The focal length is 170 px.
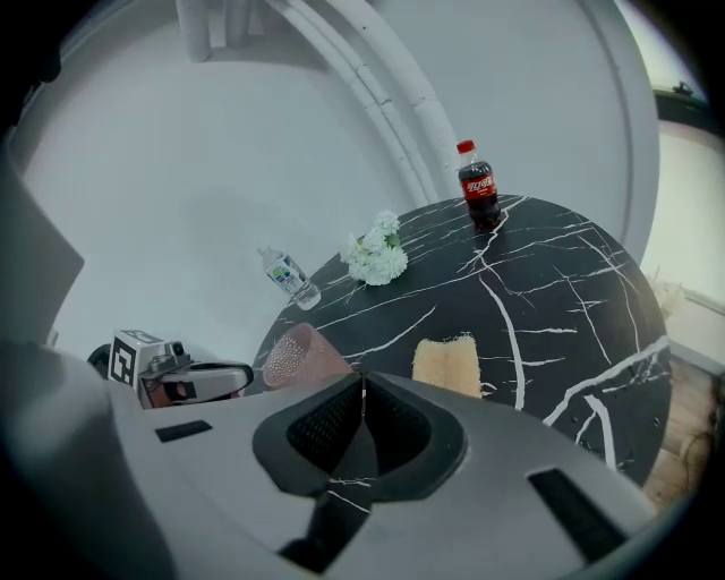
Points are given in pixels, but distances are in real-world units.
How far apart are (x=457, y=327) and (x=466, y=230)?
9.02 inches

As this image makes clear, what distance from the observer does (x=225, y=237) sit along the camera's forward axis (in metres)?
0.568

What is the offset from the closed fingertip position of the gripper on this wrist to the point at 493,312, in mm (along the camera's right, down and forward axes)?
(159, -27, 68)

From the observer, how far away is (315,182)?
0.689m

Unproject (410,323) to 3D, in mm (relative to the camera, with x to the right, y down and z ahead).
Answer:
(64, 47, 235)

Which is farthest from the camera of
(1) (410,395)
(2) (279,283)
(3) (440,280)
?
(2) (279,283)

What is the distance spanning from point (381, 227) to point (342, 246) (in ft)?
0.287

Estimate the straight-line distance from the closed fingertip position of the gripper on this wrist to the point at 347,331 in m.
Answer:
0.193

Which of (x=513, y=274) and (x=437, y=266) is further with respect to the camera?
(x=437, y=266)

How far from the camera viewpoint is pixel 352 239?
12.58 inches

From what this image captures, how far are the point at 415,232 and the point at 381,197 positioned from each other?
562 millimetres

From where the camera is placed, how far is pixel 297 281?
39.8cm

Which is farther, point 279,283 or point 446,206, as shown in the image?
point 446,206

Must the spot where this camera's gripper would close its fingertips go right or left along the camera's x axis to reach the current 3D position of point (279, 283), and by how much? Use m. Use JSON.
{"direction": "left", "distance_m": 0.199}

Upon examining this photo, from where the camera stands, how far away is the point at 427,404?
66 millimetres

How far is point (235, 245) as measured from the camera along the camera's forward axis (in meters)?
0.595

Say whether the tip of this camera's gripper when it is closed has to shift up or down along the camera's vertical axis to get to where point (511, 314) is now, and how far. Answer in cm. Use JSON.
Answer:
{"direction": "up", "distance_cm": 2.5}

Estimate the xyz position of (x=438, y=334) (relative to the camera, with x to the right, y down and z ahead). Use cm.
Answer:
(9.1, 5.5, 19.8)

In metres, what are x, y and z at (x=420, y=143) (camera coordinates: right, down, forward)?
(0.183, -0.481, 0.446)

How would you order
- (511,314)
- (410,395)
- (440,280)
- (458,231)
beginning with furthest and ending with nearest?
(458,231)
(440,280)
(511,314)
(410,395)

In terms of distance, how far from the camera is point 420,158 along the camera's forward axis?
1.615 ft

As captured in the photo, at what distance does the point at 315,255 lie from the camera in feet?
2.546

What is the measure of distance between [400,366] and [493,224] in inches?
12.01

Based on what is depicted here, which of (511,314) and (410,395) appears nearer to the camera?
(410,395)

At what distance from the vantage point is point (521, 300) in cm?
16.0

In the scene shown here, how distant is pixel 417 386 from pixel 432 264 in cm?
25.5

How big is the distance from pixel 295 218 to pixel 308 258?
193mm
